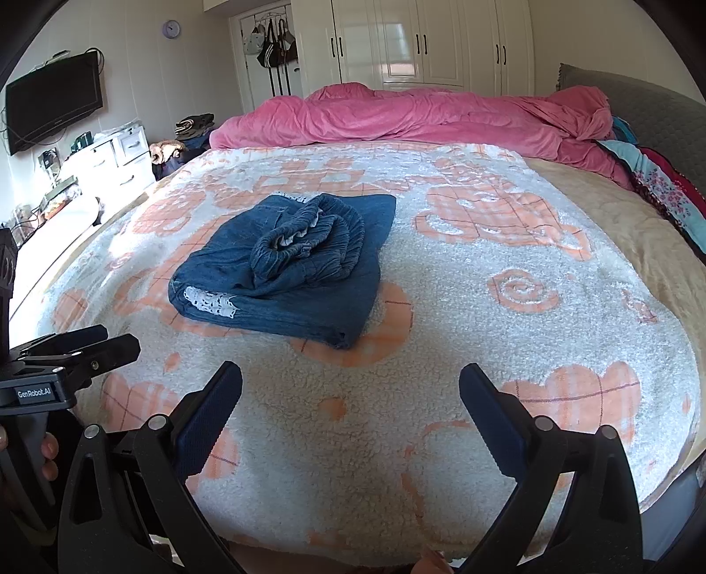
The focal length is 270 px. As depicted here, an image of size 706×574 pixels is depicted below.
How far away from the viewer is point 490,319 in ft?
0.640

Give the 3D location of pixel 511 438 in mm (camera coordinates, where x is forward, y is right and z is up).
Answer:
(62, 48, -44)

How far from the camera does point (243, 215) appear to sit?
29.4 centimetres

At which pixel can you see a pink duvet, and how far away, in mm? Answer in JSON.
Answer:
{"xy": [419, 119], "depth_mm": 685}

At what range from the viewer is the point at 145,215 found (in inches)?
18.84

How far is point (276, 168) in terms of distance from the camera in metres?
0.569

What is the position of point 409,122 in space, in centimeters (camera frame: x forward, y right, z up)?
(69.4, 17.8, 50.4)

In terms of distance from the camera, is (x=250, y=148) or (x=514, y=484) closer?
(x=514, y=484)

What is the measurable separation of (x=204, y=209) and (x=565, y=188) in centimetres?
75.4

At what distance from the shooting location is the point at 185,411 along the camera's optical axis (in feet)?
0.229

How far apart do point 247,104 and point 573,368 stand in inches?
152.12

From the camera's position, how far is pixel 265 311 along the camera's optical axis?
0.194 meters

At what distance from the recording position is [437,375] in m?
0.167

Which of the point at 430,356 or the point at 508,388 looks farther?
the point at 430,356

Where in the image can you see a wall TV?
(53,111)

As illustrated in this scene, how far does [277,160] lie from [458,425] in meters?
0.684

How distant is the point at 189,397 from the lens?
0.253 feet

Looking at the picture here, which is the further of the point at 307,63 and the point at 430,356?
the point at 307,63

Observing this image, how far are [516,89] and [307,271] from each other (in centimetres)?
301.6
